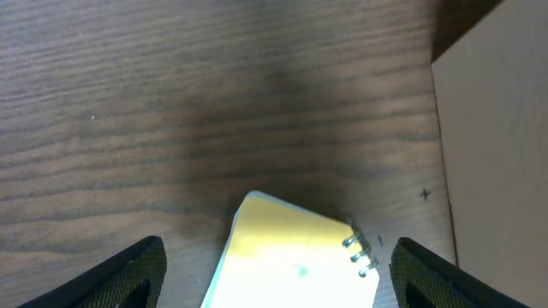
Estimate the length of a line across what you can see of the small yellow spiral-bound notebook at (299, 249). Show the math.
Physical size ≈ 8.2 cm
Opposite edges: (224, 249), (369, 249)
Apparent size = 369 - 224 = 145 px
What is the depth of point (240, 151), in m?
0.170
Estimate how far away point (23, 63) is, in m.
0.181
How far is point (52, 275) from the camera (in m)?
0.161
